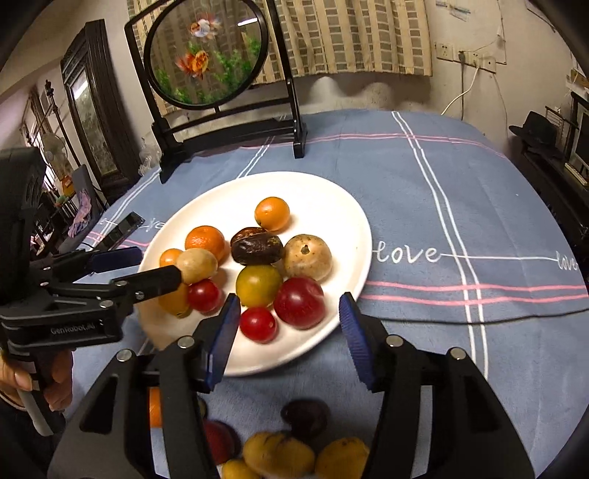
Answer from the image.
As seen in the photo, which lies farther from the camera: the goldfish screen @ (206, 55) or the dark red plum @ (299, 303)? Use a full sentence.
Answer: Of the goldfish screen @ (206, 55) and the dark red plum @ (299, 303), the more distant from the viewpoint is the goldfish screen.
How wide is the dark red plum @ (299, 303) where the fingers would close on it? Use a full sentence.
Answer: Width-wise, the dark red plum @ (299, 303) comes in at 38 mm.
